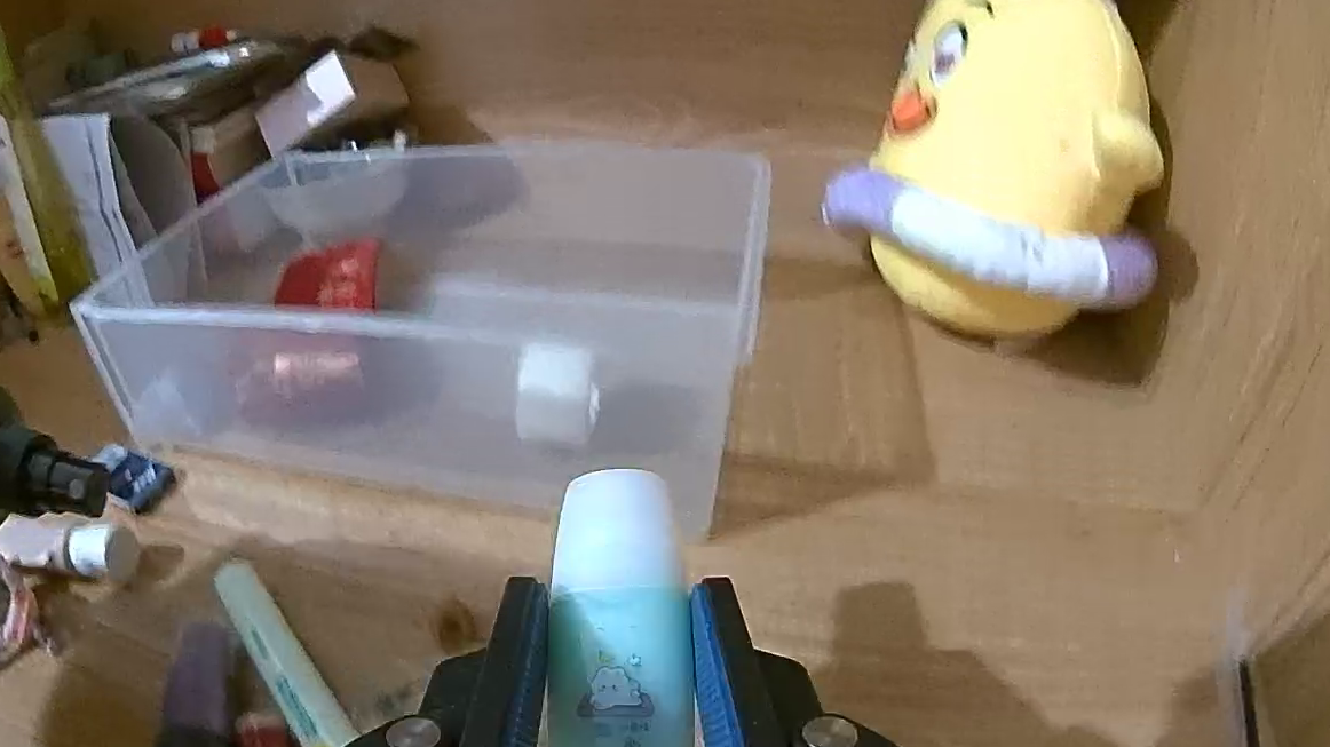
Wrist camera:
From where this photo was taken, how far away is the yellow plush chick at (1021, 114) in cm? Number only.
22.3

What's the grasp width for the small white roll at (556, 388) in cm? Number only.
2.4

